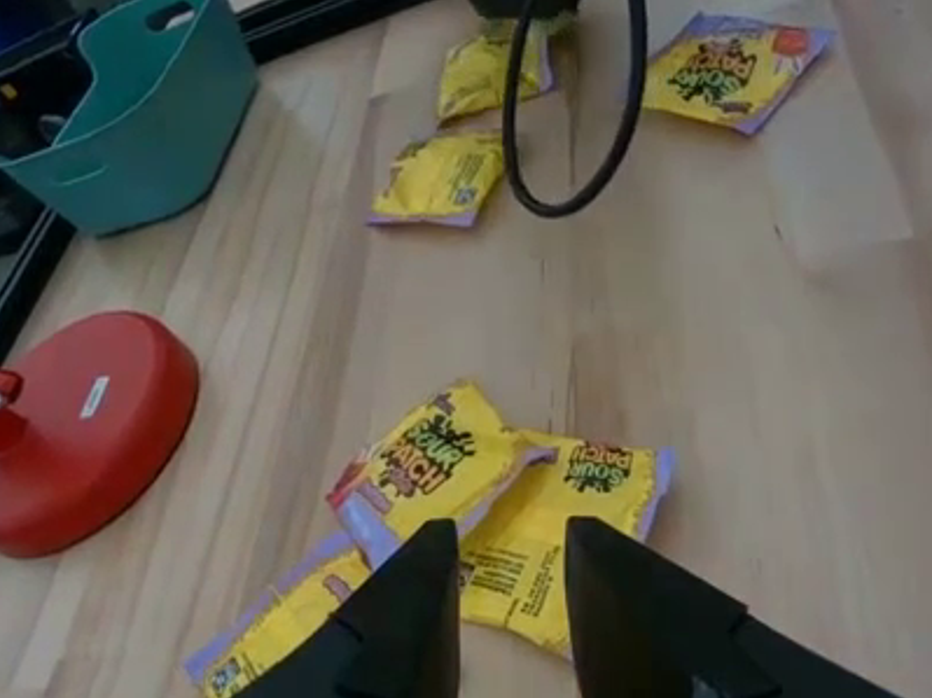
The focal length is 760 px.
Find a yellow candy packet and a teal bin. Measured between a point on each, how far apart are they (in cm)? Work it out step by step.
Yellow candy packet: at (720, 78), depth: about 37.0 cm
Teal bin: at (124, 171), depth: about 49.5 cm
Offset in the image plane: about 34.4 cm
Depth offset = 49.5 - 37.0 = 12.5 cm
Straight-line distance = sqrt(offset in the image plane^2 + depth offset^2) = sqrt(34.4^2 + 12.5^2) = 36.6 cm
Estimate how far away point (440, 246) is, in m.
0.395
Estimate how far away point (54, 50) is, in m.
2.094
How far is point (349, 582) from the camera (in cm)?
28.0
